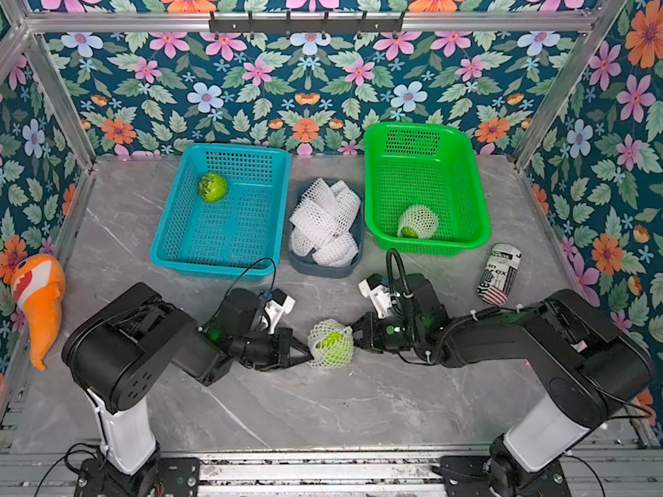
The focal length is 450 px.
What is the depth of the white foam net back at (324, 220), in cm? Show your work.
Real span ~ 19.7 cm
Edge pixels: (323, 261), (325, 178)
Span in pixels = sqrt((325 - 323)**2 + (261 - 178)**2) = 83 px
Distance from the camera = focal length * real span / span in pixels = 450 * 19.7 / 83 = 106.8 cm
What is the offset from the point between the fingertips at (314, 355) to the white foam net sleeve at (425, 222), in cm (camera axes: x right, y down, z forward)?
25.4, -25.0, 12.2
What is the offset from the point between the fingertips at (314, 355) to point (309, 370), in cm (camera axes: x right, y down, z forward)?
-0.9, 2.8, -0.5
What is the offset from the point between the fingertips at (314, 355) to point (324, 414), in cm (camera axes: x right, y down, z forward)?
1.5, 8.8, -5.4
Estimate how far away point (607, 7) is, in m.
0.908
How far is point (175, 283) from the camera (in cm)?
100.0
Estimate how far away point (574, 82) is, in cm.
104.9
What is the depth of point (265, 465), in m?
0.779
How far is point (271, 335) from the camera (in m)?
0.835
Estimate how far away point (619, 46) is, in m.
0.917
